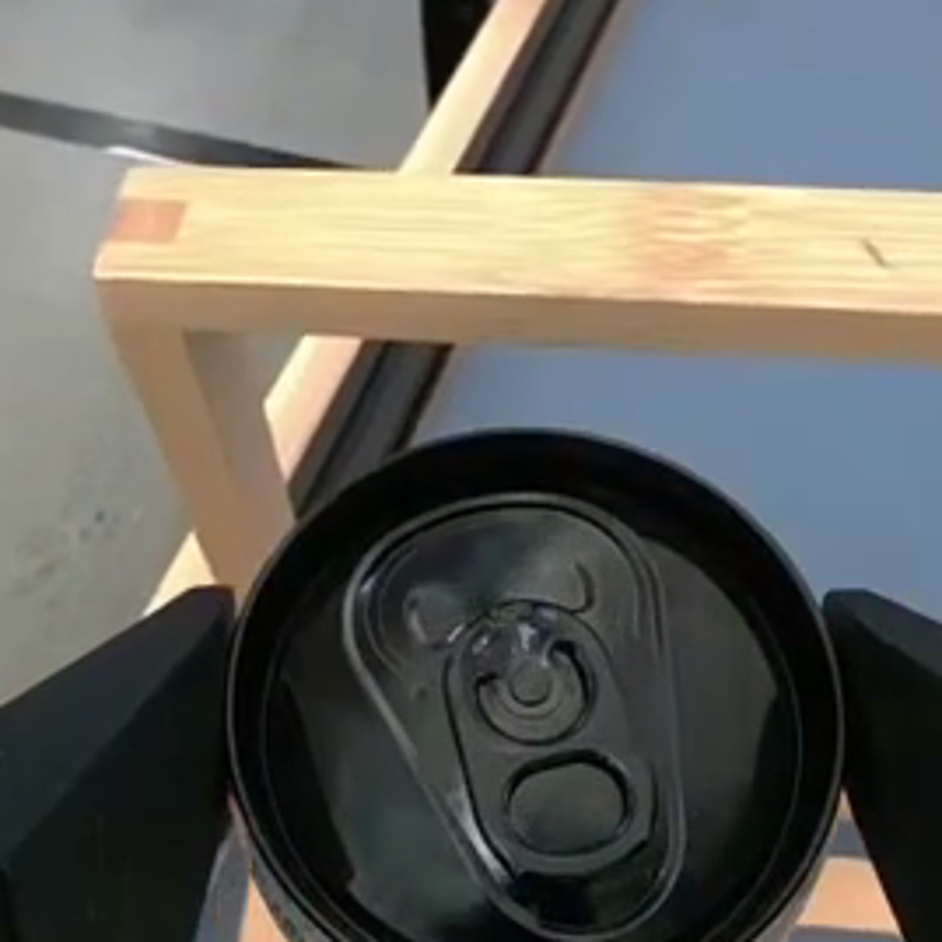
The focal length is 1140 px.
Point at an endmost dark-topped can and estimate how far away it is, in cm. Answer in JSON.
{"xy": [537, 709], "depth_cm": 9.5}
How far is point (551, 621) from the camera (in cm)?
9.8
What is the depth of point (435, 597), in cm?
10.1
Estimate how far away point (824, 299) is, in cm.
12.4
